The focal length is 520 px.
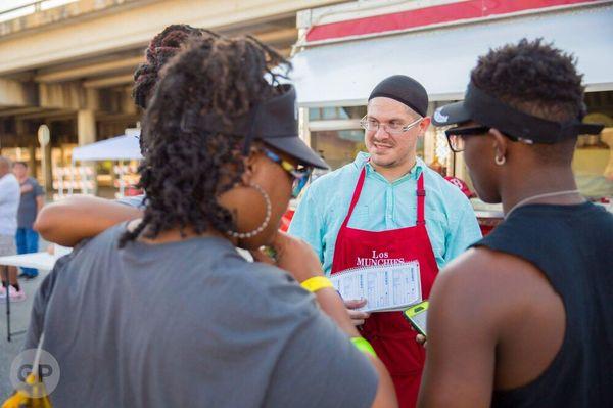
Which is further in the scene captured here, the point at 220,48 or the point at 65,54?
the point at 65,54

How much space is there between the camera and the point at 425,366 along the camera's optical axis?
4.01 ft

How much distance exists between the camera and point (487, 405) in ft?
3.66

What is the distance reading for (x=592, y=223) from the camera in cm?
117

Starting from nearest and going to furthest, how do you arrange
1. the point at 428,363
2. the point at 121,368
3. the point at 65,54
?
the point at 121,368
the point at 428,363
the point at 65,54

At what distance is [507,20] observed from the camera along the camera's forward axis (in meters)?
6.08

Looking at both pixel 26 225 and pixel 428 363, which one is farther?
pixel 26 225

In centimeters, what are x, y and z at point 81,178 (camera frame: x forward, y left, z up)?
(2122, 926, 105)

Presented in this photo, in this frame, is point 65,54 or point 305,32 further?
point 65,54

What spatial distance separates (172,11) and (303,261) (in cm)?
1185

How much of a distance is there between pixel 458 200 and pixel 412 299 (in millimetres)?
582

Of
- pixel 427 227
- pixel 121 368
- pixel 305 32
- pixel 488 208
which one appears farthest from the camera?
pixel 305 32

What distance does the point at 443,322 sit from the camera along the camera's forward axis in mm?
1120

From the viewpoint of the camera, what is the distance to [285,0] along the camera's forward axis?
9609 mm

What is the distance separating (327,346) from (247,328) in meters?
0.14

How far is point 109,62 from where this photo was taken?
16547 millimetres

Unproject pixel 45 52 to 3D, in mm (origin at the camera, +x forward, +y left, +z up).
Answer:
(15734, 7961, 4611)

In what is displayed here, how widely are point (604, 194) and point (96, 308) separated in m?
6.96

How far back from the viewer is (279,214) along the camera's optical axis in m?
1.09

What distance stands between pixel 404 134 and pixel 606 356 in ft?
4.76

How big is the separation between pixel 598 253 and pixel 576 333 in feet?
0.63

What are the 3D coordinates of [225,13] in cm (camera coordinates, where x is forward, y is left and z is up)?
(1073, 169, 395)

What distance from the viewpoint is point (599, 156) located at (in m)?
7.18
